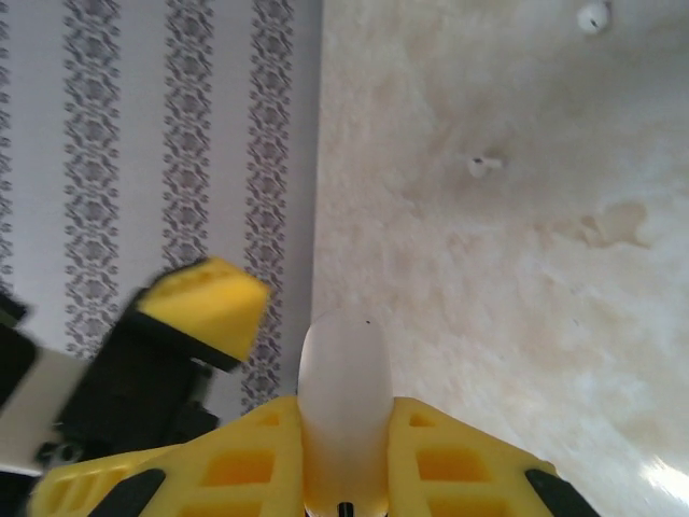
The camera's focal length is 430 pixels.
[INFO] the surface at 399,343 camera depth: 0.460 m.
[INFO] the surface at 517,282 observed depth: 0.310 m.
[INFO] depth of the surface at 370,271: 0.527 m.
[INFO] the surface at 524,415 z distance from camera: 0.302 m.
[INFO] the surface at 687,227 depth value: 0.209 m.
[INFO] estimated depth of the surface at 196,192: 0.699 m.
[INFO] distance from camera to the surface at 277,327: 0.775 m.
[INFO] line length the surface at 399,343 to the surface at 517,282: 0.180 m.
